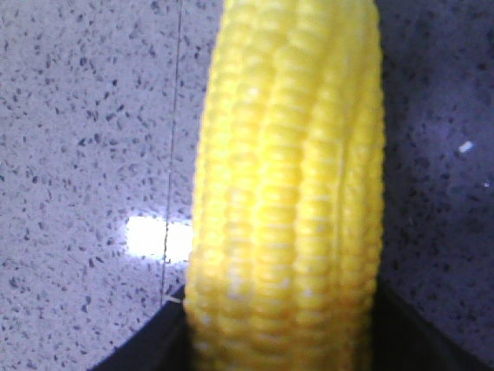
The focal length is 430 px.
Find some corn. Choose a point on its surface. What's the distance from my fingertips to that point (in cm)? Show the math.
Where the fingertips would meet: at (285, 315), depth: about 11.7 cm
Corn: at (288, 210), depth: about 8.6 cm
Ahead = object depth - fingertip depth = 8.6 - 11.7 = -3.1 cm
Right of the fingertips: about 0.0 cm
Down from the fingertips: about -2.9 cm
Distance = sqrt(ahead^2 + right^2 + down^2) = sqrt((-3.1)^2 + 0.0^2 + (-2.9)^2) = 4.2 cm
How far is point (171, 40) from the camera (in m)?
0.14
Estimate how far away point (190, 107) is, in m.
0.14
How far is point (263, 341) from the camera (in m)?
0.09
